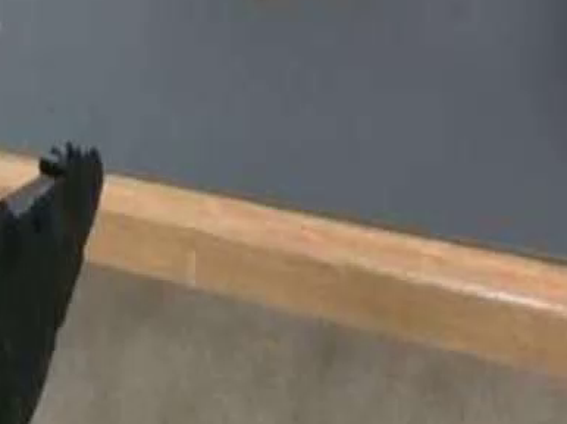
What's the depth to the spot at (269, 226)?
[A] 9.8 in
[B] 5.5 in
[A]
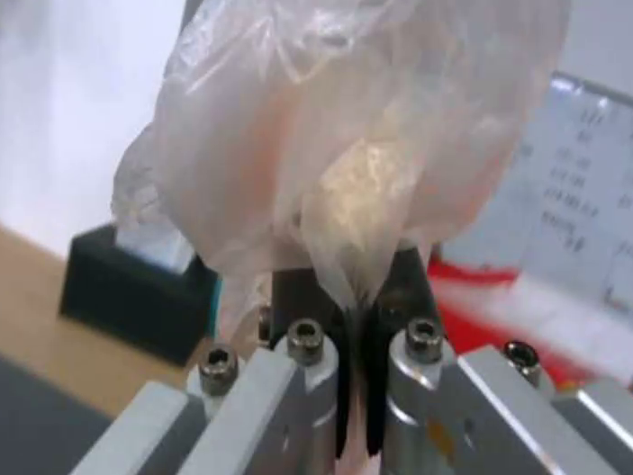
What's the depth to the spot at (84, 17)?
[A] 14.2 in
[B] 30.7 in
[B]
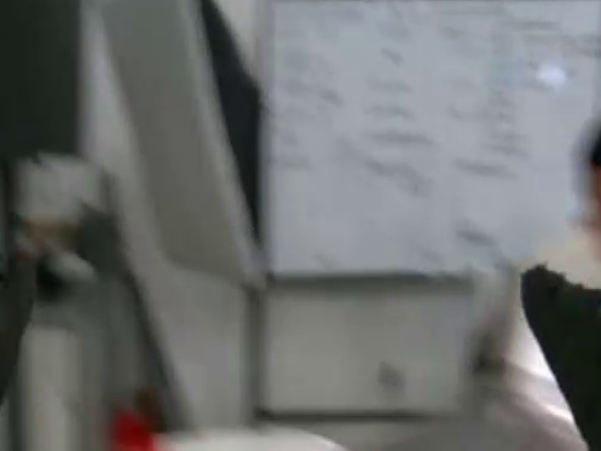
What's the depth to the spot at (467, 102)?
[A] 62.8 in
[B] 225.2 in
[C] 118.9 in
[C]
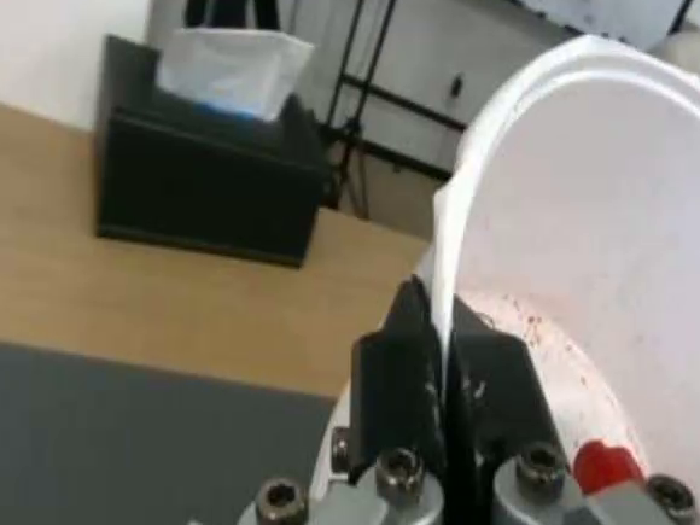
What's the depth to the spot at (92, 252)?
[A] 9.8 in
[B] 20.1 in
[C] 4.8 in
[B]
